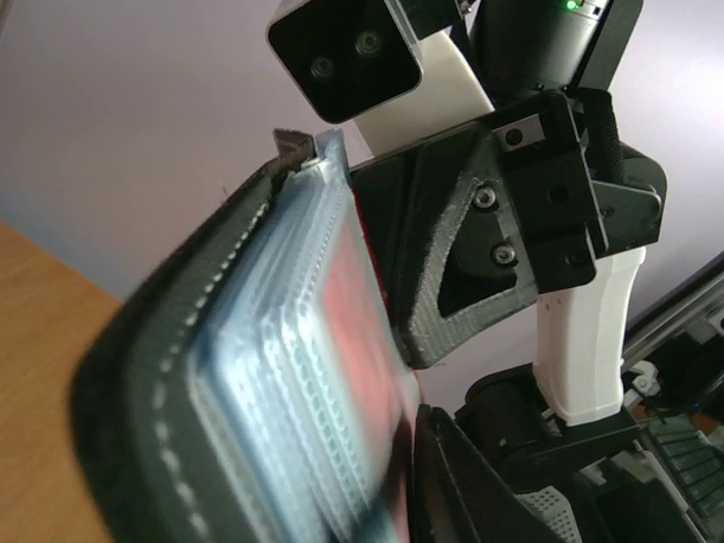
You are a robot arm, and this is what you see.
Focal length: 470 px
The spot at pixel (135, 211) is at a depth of 72cm.
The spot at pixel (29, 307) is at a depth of 63cm.
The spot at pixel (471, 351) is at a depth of 77cm.
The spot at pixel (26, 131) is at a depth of 68cm.
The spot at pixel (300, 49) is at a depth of 15cm.
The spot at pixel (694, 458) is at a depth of 71cm.
